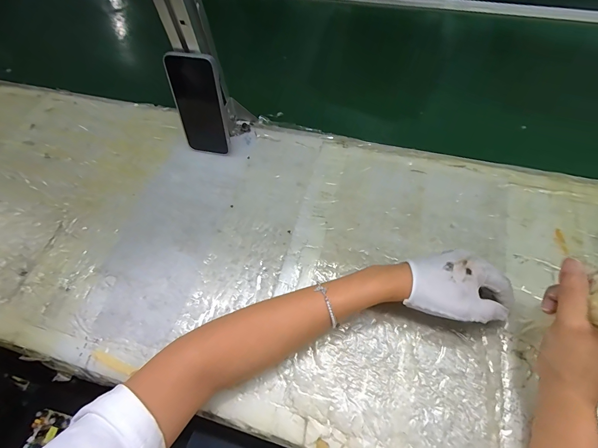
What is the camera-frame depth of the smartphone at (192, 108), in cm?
46.9
